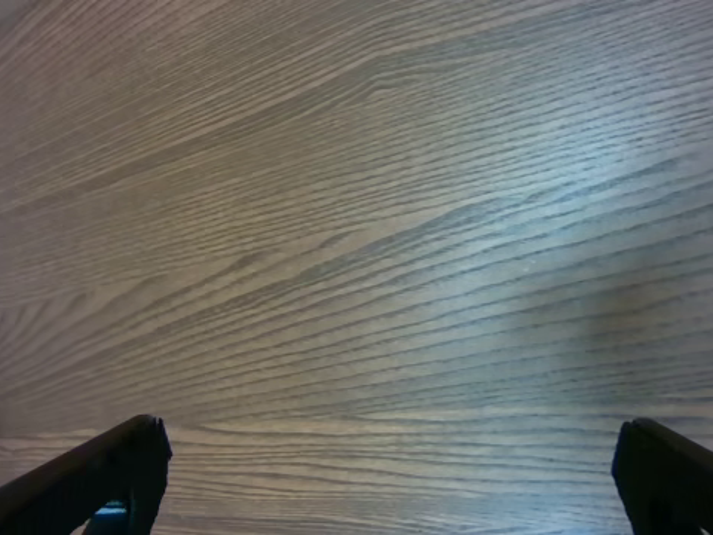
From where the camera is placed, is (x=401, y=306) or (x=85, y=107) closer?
(x=401, y=306)

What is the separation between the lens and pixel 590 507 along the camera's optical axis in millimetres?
259

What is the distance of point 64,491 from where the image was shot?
0.227ft

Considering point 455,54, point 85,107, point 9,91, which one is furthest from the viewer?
point 9,91

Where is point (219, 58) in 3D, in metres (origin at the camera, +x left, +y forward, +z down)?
(0.098, 0.352, -0.150)

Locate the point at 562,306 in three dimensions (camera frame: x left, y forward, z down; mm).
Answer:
(-114, 259, 22)

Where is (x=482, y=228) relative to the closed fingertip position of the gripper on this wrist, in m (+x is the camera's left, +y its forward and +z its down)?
(-0.067, 0.182, -0.057)

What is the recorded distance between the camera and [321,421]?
1.092 ft

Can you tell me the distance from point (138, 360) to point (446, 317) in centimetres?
26.3

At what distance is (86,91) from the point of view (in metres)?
0.41

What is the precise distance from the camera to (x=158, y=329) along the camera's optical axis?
394mm

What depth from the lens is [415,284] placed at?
0.973ft

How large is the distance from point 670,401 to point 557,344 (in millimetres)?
62

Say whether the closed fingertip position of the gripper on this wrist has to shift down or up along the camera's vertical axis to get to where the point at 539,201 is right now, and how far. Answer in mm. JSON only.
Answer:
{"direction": "up", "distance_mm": 71}

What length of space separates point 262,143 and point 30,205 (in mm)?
258

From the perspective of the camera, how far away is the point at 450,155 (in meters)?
0.28

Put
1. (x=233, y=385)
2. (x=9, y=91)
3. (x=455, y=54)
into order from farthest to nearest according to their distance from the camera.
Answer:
(x=9, y=91) → (x=233, y=385) → (x=455, y=54)

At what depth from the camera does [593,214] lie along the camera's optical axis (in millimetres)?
250

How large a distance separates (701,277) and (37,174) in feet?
1.68

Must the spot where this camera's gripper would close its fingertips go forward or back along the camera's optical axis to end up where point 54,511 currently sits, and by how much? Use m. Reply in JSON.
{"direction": "back", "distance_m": 0.027}

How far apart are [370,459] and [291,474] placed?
6.5 cm

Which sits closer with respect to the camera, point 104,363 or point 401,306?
point 401,306

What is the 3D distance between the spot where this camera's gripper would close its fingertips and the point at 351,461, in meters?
0.25

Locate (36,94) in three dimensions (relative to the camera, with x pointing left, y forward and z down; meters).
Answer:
(0.280, 0.440, -0.152)

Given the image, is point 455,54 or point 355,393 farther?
point 355,393

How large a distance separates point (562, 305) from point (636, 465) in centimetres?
18.6

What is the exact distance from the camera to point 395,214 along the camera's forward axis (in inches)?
11.79
